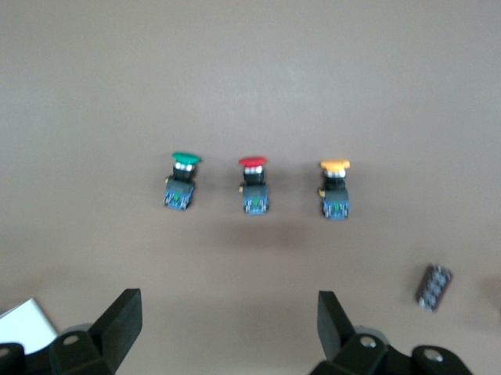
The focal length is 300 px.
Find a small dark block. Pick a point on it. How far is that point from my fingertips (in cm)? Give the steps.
Where the fingertips would meet: at (232, 298), depth: about 16.4 cm
Small dark block: at (433, 287), depth: about 43.4 cm
Ahead = object depth - fingertip depth = 43.4 - 16.4 = 27.0 cm
Right of the fingertips: about 27.2 cm
Down from the fingertips: about 8.4 cm
Total distance = sqrt(ahead^2 + right^2 + down^2) = sqrt(27.0^2 + 27.2^2 + 8.4^2) = 39.2 cm
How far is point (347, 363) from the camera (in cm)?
9.4
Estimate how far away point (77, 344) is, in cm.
10.4
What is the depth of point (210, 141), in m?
0.44
